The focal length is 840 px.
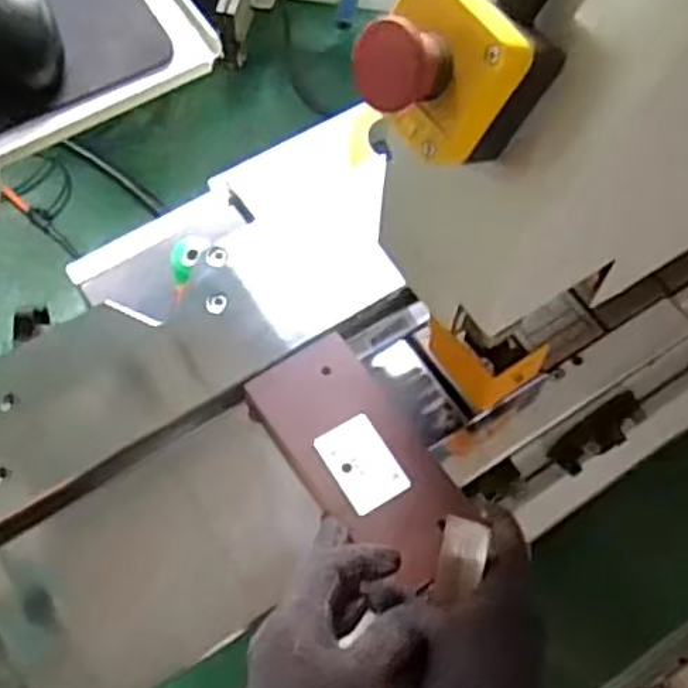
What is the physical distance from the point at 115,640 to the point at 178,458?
55.4cm

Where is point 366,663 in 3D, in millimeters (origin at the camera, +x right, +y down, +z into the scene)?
(12, 163, 428)

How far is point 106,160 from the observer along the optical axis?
6.070 ft

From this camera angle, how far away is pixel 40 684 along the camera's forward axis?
7.763 feet

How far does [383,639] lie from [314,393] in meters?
0.195

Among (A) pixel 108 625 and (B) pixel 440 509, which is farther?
(A) pixel 108 625

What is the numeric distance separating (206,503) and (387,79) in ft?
7.226

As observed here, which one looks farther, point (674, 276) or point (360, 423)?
point (674, 276)

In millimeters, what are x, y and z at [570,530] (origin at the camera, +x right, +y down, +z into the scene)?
(390, 322, 1447)

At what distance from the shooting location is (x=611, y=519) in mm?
1436

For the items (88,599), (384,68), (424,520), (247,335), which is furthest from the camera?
(88,599)

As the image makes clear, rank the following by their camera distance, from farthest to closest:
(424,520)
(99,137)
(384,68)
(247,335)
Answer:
(99,137), (247,335), (424,520), (384,68)

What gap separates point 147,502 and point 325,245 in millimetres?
1596

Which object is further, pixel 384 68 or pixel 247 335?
pixel 247 335

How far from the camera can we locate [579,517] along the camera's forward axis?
4.736 ft

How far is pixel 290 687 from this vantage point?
1.397 feet

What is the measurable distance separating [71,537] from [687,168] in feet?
6.420

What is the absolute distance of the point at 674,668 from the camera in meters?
0.530

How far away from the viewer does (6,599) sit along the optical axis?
7.614 feet

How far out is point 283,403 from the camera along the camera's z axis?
1.920 ft

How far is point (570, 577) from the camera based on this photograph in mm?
1435

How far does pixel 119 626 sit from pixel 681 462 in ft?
5.617

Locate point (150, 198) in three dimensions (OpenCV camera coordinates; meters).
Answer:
(-0.423, -0.317, 1.843)
